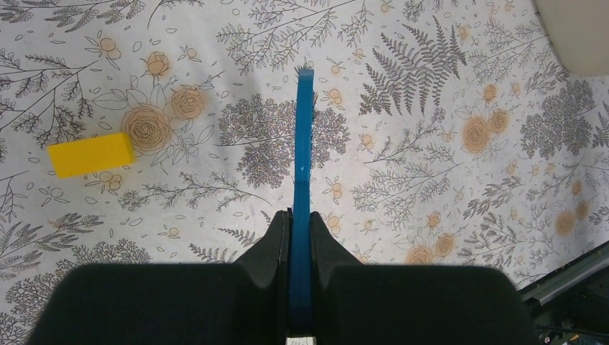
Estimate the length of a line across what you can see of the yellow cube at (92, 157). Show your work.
Physical size ≈ 2.6 cm
Opposite edges: (88, 138), (95, 171)
Size in pixels = sqrt((95 - 88)^2 + (171 - 138)^2) = 34 px
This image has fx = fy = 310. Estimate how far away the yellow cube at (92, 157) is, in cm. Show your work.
Distance = focal length * physical size / size in pixels = 310 * 2.6 / 34 = 23.7 cm
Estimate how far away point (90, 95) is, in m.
0.247
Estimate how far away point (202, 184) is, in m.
0.282
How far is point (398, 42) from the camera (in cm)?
33.4
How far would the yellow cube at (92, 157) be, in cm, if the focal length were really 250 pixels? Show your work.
Distance = focal length * physical size / size in pixels = 250 * 2.6 / 34 = 19.1 cm
